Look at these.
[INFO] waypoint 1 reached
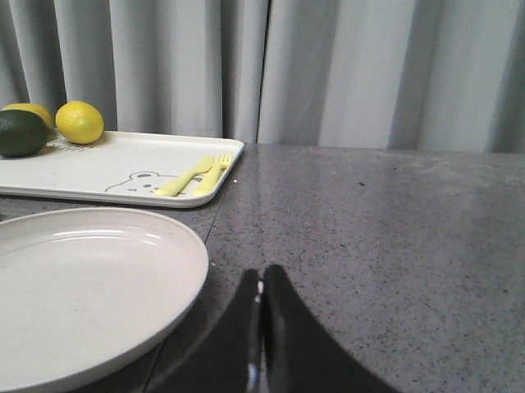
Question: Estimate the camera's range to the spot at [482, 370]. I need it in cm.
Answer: About 23.5 centimetres.

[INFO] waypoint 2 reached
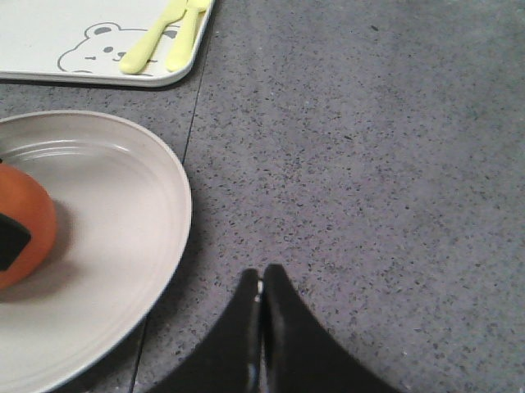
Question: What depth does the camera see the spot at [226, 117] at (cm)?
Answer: Roughly 33.3 centimetres from the viewpoint.

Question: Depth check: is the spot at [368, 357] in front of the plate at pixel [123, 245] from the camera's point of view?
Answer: yes

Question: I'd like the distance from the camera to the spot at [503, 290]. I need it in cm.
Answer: Roughly 23.3 centimetres from the viewpoint.

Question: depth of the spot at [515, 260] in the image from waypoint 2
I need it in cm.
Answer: About 24.6 centimetres from the camera.

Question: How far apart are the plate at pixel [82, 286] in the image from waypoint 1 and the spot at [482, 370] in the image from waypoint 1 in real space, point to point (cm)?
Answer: About 26.5 centimetres, straight-line.

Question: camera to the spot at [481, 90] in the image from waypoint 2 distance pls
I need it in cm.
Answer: I'd say 35.9 centimetres.

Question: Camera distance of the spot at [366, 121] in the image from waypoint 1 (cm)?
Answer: Roughly 70.5 centimetres from the viewpoint.

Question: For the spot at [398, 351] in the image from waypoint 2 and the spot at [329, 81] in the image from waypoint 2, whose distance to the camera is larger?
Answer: I think the spot at [329, 81] in the image from waypoint 2.

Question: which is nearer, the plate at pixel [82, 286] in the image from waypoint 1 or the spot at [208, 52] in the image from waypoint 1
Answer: The nearer one is the plate at pixel [82, 286] in the image from waypoint 1.

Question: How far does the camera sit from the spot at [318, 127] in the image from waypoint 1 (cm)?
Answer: It's 72.0 centimetres away.

